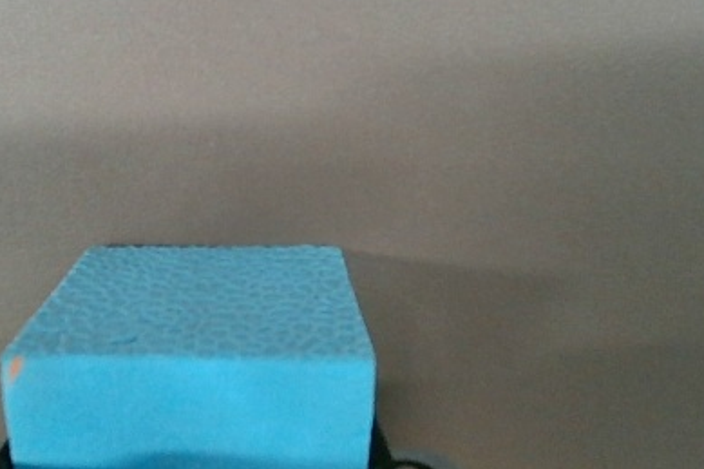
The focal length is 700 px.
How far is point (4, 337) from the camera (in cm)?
17.0
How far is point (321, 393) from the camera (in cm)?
10.7
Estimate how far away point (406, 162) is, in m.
0.15
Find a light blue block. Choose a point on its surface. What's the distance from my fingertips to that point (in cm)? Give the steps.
Where the fingertips would meet: at (207, 430), depth ~ 16.4 cm
Light blue block: at (187, 384), depth ~ 10.6 cm
Ahead = object depth - fingertip depth = 10.6 - 16.4 = -5.8 cm
Right of the fingertips ~ 0.1 cm
Down from the fingertips ~ -2.9 cm
Distance = sqrt(ahead**2 + right**2 + down**2) = sqrt((-5.8)**2 + 0.1**2 + (-2.9)**2) = 6.5 cm
